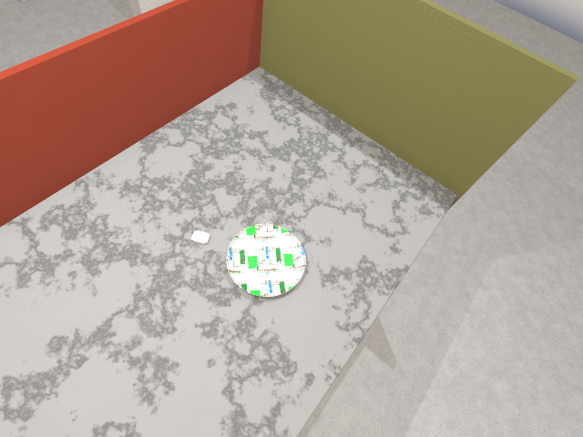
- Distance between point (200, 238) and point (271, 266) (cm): 18.9
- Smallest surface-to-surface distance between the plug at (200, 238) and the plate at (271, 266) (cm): 5.8
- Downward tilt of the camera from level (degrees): 58
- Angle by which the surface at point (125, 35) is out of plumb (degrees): 0
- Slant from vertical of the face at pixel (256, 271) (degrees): 90
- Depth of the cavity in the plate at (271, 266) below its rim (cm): 1.4
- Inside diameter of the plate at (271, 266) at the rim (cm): 19.3
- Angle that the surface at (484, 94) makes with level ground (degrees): 90
